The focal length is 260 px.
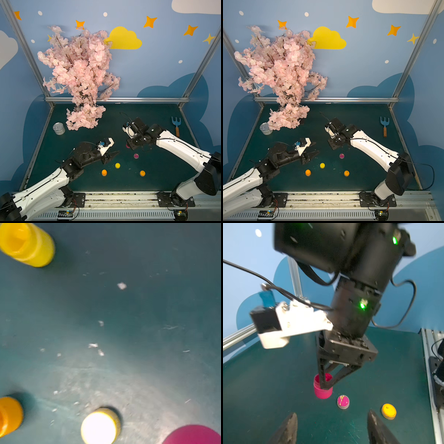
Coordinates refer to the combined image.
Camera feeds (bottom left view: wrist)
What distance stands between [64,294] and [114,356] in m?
0.074

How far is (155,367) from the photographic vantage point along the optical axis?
243mm

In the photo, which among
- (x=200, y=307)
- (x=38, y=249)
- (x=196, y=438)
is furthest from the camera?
(x=38, y=249)

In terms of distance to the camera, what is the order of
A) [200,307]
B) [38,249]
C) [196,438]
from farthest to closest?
[38,249]
[200,307]
[196,438]

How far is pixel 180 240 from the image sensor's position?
0.237 metres

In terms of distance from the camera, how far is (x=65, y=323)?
27.8 cm

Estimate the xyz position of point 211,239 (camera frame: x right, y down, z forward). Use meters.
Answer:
(0.091, -0.080, 0.227)

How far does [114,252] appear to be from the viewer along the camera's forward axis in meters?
0.261

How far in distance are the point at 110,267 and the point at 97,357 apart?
0.081 meters

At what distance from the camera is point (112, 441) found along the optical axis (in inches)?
9.70

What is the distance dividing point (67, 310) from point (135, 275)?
0.073 metres

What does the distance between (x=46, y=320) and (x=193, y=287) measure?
0.146 metres

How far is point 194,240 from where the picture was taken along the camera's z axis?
232mm

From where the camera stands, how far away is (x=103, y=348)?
0.862 ft

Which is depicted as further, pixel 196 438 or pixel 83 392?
pixel 83 392

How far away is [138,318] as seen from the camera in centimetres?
25.1

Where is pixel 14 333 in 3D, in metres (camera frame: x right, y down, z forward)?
(-0.088, 0.001, 0.298)

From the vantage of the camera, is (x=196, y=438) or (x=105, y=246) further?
(x=105, y=246)

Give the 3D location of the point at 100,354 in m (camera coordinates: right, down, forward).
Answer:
(-0.007, 0.018, 0.264)

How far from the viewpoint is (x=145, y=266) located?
0.818 feet

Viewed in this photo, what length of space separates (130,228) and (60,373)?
0.146 metres

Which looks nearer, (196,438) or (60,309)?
(196,438)

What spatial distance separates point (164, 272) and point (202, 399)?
0.377 feet
